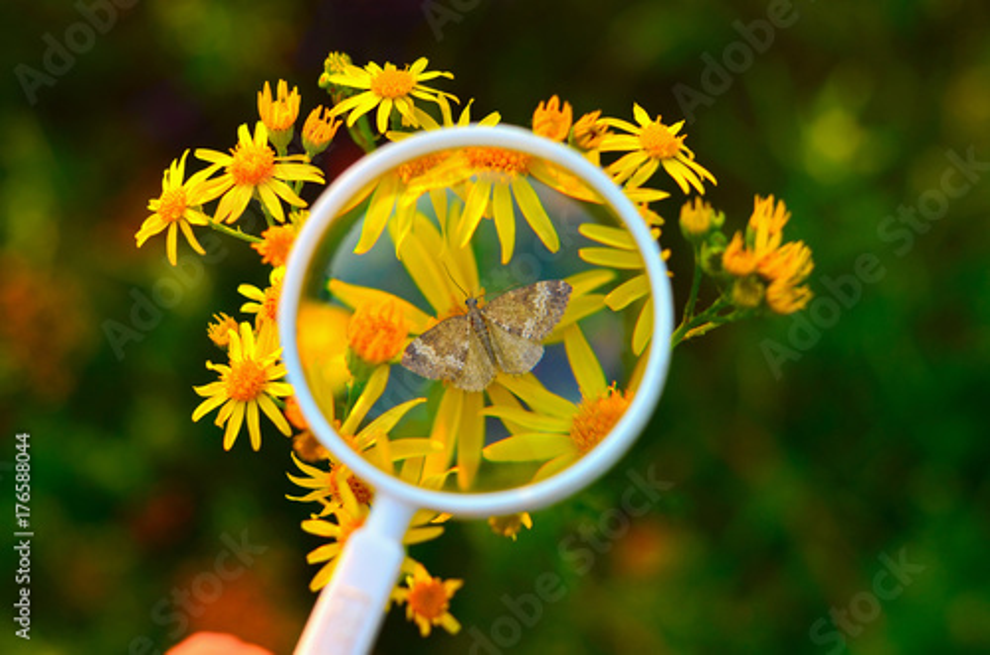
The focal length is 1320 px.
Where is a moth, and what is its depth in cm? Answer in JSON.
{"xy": [490, 337], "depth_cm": 17.4}
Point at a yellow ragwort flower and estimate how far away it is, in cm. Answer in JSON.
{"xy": [559, 414], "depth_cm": 17.4}
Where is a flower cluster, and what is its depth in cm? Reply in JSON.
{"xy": [446, 280], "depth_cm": 17.6}
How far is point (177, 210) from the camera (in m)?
0.20
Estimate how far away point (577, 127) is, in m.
0.19
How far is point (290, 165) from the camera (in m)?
0.20
